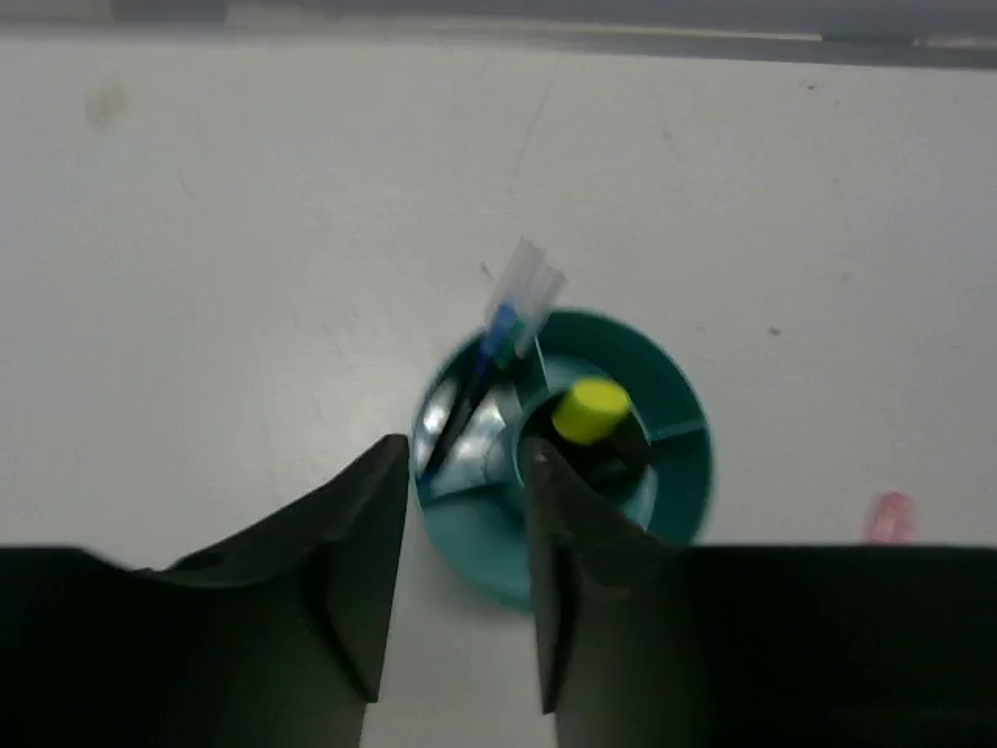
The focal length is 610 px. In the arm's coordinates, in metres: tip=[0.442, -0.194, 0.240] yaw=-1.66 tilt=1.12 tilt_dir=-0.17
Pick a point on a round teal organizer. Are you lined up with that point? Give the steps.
Round teal organizer: at (472, 505)
Spot straight below the gripper: (426, 482)
Offset right in the image ≈ 0.023 m
Offset up in the image ≈ -0.010 m
Image right, in the arm's axes = (cos(yaw), sin(yaw)) = (cos(-1.66), sin(-1.66)) = (-0.089, -0.996)
Image up, in the arm's axes = (-sin(yaw), cos(yaw)) = (0.996, -0.089)
Move = offset right × image right + offset up × image up = 0.023 × (-0.089, -0.996) + (-0.010) × (0.996, -0.089) = (-0.012, -0.022) m
Goal = tip + move = (0.442, -0.194) + (-0.012, -0.022) = (0.430, -0.216) m
Distance to move = √((-0.012)² + (-0.022)²) = 0.025 m
Lined up (within 0.02 m)? 0.025 ≥ 0.02, so no
